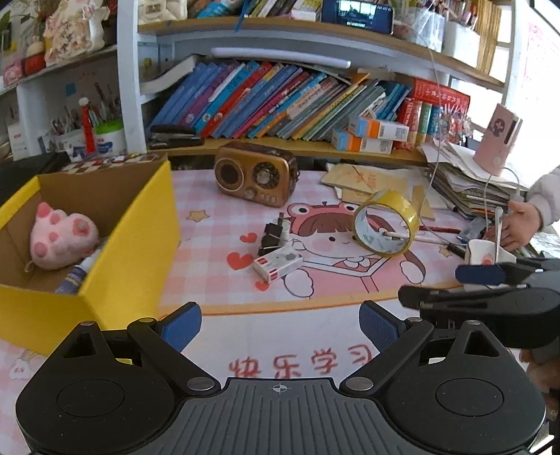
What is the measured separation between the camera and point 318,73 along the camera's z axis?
554 mm

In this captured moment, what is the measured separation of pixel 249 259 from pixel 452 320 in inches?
10.37

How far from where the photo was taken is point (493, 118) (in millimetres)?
440

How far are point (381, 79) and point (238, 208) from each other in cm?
53.3

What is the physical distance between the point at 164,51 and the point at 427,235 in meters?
0.831

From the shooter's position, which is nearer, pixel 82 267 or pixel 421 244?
pixel 82 267

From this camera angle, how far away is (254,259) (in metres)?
0.347

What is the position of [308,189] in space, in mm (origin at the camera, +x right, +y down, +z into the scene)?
(55, -74, 521)

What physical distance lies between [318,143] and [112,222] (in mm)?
489

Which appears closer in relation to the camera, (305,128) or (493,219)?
(493,219)

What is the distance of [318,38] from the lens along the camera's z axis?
52.6 centimetres

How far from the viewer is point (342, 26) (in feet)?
1.422

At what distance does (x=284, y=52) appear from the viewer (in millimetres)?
500

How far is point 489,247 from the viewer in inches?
12.50

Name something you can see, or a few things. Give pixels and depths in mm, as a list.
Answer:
- yellow box (136, 250): 219 mm

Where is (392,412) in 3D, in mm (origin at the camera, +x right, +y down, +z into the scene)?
(25, 40, 46)

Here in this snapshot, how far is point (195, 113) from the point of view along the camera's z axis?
0.581m
